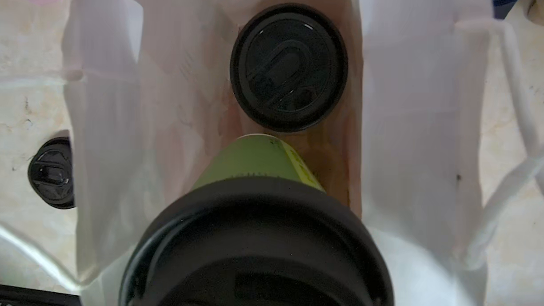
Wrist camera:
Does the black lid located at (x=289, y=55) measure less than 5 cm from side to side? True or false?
False.

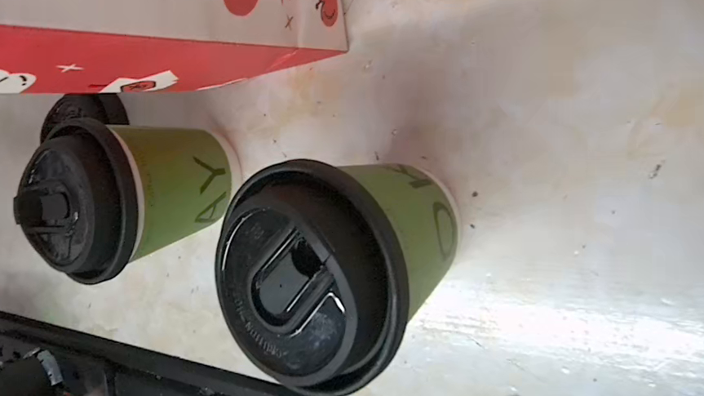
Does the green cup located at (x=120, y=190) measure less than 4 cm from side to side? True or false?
False.

